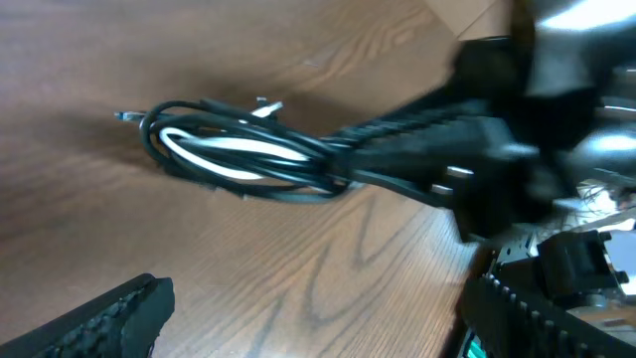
Please tell me the depth of the spot at pixel x=389, y=219 as seen from the camera. Round it. Use a full sentence.

The distance between the camera and the spot at pixel x=389, y=219 comes out to 46 cm.

Could you work out the distance between the spot at pixel x=399, y=23 and the spot at pixel x=439, y=256? Round it. Use a full sentence.

The 3D distance between the spot at pixel x=399, y=23 and the spot at pixel x=439, y=256 comes to 54 cm.

Which sits further from the lens, the spot at pixel x=196, y=146 or the spot at pixel x=439, y=256? Use a full sentence.

Of the spot at pixel x=439, y=256 and the spot at pixel x=196, y=146, the camera is farther from the spot at pixel x=439, y=256.

For the spot at pixel x=235, y=45 and the spot at pixel x=399, y=23, which is farther from the camera? Use a full sentence.

Between the spot at pixel x=399, y=23 and the spot at pixel x=235, y=45, the one that lies farther from the camera is the spot at pixel x=399, y=23.

Find the depth of the spot at pixel x=1, y=187. Round it. Use a full sentence.

Along the camera's viewing axis, the spot at pixel x=1, y=187 is 27 cm out.

What is the distance between the camera and the spot at pixel x=526, y=201? Round it. Use a full sentence.

From the look of it, the spot at pixel x=526, y=201 is 15 cm from the camera.

Not the pixel distance, the real one: how far is the spot at pixel x=389, y=219 from the spot at pixel x=196, y=146? Round it. Use a full sentence.

Between the spot at pixel x=389, y=219 and the spot at pixel x=196, y=146, the distance is 35 cm.

